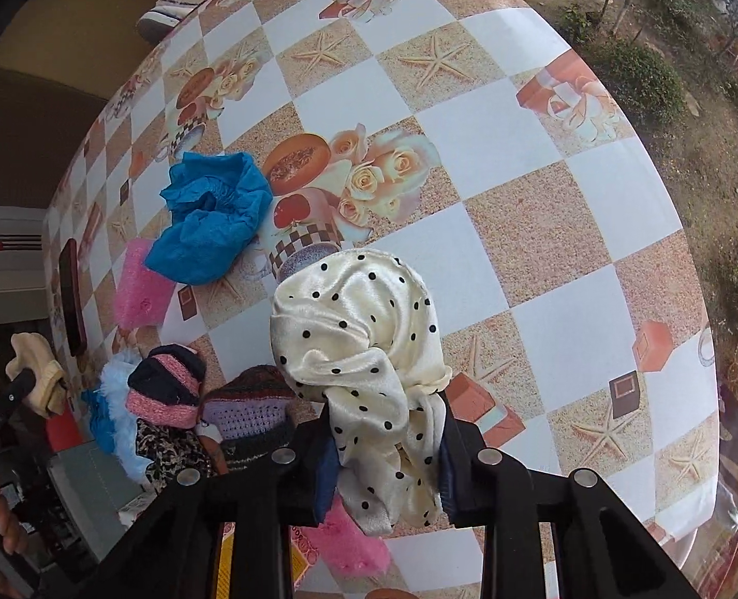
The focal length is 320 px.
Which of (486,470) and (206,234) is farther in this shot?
(206,234)

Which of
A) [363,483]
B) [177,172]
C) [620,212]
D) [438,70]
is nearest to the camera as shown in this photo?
[363,483]

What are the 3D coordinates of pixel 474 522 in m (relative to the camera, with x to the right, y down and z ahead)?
(0.025, 0.055, 0.061)

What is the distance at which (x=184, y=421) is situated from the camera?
207mm

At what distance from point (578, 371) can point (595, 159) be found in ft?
0.40

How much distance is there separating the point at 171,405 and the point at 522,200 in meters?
0.27

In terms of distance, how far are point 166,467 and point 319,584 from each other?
0.570 feet

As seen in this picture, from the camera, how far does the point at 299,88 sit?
0.19m

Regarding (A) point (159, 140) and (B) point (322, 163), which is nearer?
(B) point (322, 163)

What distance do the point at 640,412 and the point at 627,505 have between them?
0.239ft

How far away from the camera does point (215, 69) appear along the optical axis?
0.22 meters

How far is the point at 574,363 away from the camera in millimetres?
145

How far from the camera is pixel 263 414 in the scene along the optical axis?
0.17 m

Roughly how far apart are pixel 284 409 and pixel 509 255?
0.508 ft

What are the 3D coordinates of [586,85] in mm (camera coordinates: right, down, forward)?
(133, -138, 131)

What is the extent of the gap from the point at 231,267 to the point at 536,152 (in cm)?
20.8

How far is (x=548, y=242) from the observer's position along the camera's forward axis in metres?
0.15

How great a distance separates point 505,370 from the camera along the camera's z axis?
6.23 inches

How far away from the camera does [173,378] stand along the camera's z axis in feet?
0.63

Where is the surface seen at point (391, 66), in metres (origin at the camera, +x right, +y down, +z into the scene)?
(0.012, -0.155, 0.171)

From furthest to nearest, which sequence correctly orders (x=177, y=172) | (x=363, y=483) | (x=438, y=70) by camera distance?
1. (x=177, y=172)
2. (x=438, y=70)
3. (x=363, y=483)

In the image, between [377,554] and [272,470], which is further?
[377,554]

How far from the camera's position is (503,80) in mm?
149
